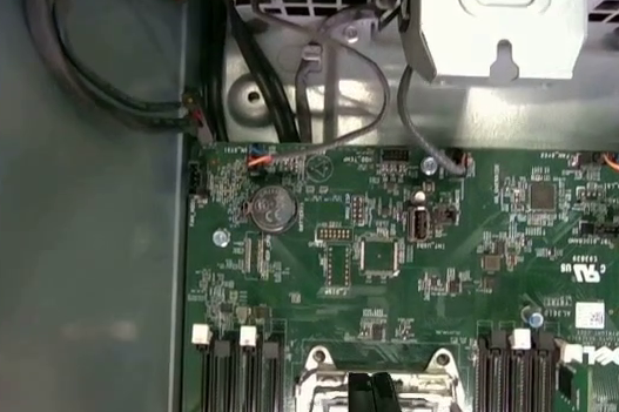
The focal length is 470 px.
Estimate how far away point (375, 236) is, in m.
0.212
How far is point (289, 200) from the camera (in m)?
0.207
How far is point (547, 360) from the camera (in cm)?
20.2
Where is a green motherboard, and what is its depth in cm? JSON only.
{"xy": [457, 264], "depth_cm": 21.1}
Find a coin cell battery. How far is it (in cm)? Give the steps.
Location: (276, 207)
Edge pixels: (263, 186), (285, 230)
Apparent span = √((285 - 263)² + (230 - 186)²) = 49 px
Real span ≈ 2.2 cm
Depth = focal length · real span / apparent span = 470 · 2.2 / 49 = 21.1 cm
